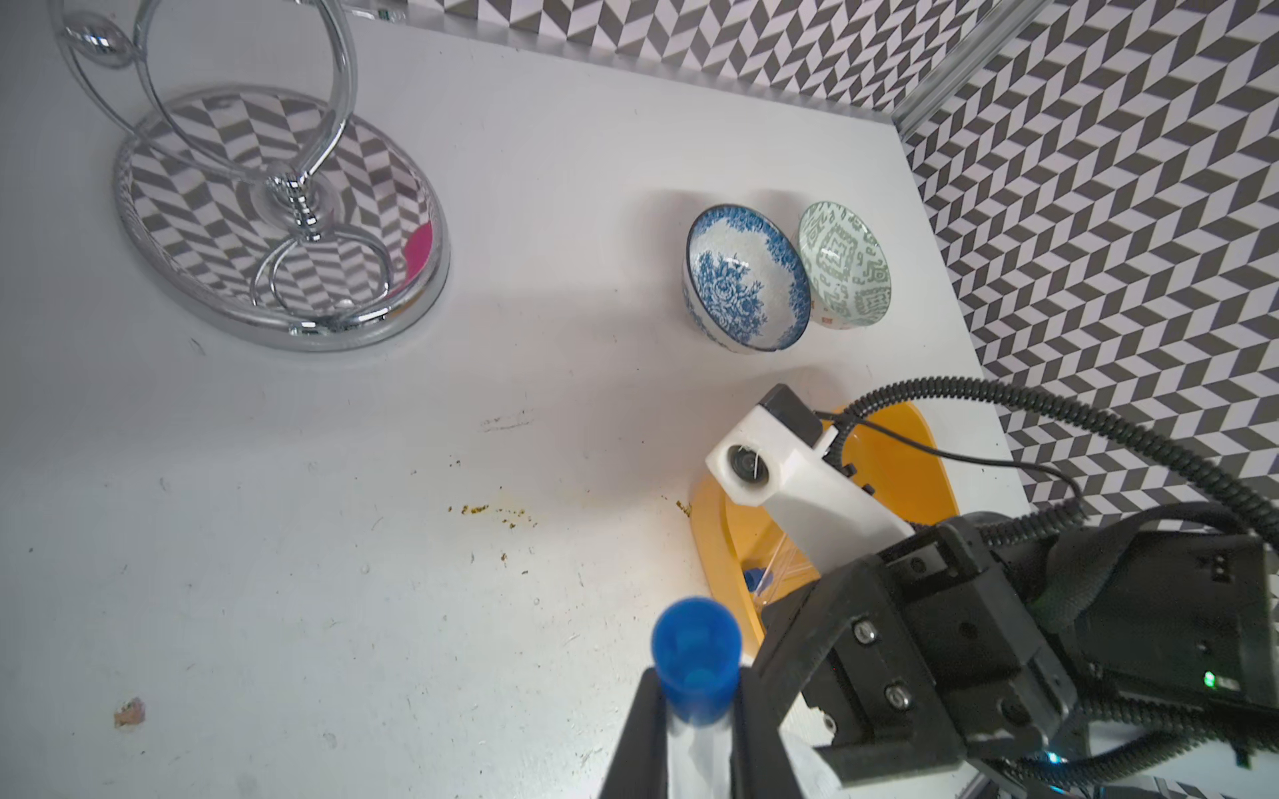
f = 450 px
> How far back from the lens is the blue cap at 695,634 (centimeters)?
8.2 cm.
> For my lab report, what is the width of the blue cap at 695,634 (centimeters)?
1.5 cm.
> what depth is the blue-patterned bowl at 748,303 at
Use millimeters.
420 mm.
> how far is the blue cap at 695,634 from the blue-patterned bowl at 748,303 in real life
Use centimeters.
37.2 cm.
